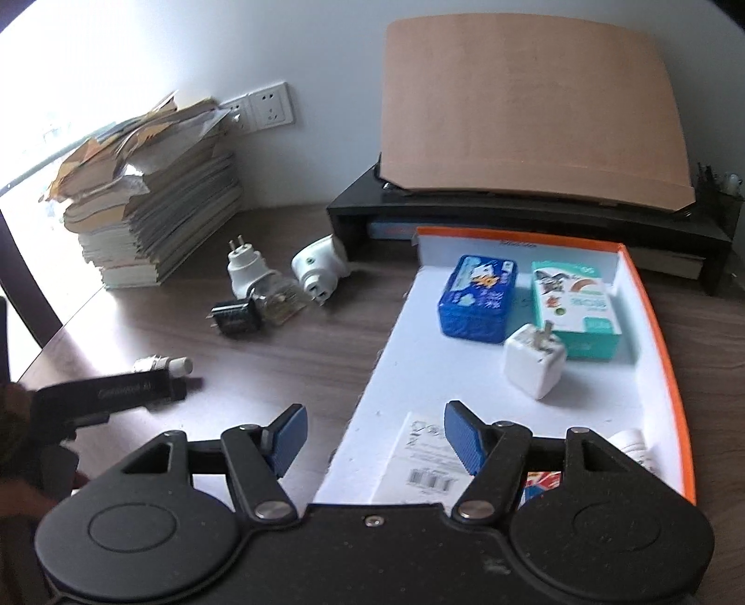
In terms of distance to the camera, which is greater: the brown board or the white charger cube? The brown board.
If you stretched a string from the white charger cube at (535, 367) straight to the brown board at (526, 102), how long would it be? 0.310m.
Width of the blue tin please. 0.059m.
Which is closest to the camera between the blue tin and the white pill bottle? The white pill bottle.
which one closer to camera, the red card pack or the teal box at (575, 309)? The red card pack.
